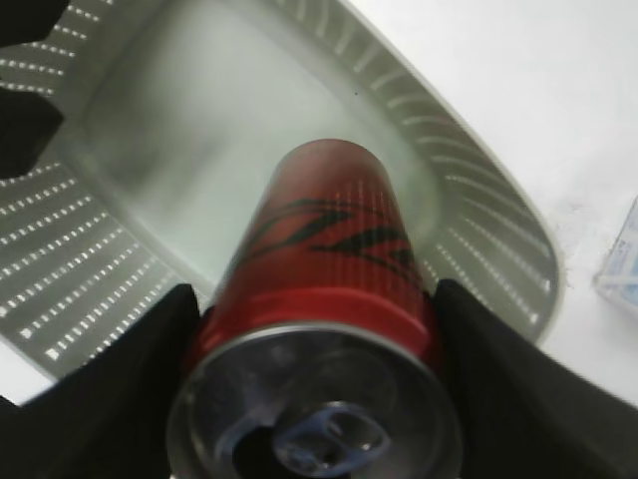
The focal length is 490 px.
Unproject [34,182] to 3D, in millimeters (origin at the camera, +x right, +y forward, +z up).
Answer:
(-145, 250, 20)

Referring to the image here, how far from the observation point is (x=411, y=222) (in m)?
0.279

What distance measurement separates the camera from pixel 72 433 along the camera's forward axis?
63mm

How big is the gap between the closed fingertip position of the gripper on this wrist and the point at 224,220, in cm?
16.9

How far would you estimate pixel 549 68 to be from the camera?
0.861ft

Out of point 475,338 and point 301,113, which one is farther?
point 301,113

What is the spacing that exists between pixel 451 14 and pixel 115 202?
0.209 meters

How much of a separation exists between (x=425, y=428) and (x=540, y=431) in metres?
0.022

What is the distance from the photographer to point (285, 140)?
270mm

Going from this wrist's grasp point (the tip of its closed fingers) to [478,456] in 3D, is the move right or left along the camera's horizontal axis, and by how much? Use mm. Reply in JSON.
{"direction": "right", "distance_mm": 31}

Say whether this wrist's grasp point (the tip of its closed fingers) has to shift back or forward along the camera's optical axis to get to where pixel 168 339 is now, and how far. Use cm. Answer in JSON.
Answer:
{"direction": "back", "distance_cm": 2.8}

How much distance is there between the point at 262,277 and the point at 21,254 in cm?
18.4

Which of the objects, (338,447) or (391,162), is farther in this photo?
(391,162)

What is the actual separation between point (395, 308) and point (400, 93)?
18.9cm

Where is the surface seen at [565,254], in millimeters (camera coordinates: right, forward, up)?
(140, 282, -19)

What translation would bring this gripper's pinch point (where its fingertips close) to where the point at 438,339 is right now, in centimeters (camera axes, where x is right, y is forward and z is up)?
(2.4, -2.5, 0.2)

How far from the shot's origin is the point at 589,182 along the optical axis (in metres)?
0.273

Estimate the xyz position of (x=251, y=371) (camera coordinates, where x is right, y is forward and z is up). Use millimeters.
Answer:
(-12, 82, -25)

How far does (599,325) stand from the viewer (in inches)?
11.40

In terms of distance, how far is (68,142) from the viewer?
0.874 feet

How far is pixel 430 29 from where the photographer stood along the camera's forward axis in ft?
0.852

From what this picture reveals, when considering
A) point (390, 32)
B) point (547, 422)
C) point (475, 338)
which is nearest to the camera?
point (547, 422)

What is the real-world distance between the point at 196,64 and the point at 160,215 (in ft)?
0.281

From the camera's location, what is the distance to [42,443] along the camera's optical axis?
0.060 metres

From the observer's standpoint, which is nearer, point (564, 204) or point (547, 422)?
point (547, 422)

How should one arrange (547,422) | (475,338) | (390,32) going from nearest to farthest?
(547,422) → (475,338) → (390,32)

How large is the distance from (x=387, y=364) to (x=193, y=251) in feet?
0.718
